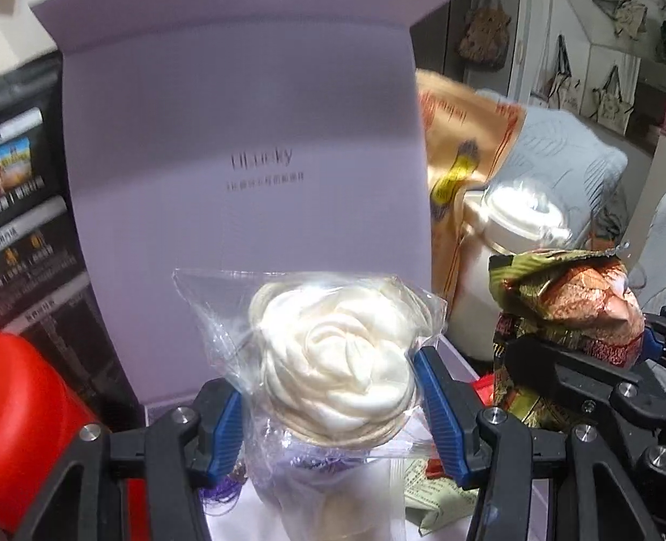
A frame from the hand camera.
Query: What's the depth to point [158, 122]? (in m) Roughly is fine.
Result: About 0.14 m.
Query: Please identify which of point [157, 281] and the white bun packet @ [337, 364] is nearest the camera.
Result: Going with the white bun packet @ [337, 364].
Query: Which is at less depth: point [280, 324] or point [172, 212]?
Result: Point [280, 324] is the nearer one.
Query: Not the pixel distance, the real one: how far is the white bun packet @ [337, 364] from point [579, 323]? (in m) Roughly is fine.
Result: I'd say 0.08 m.
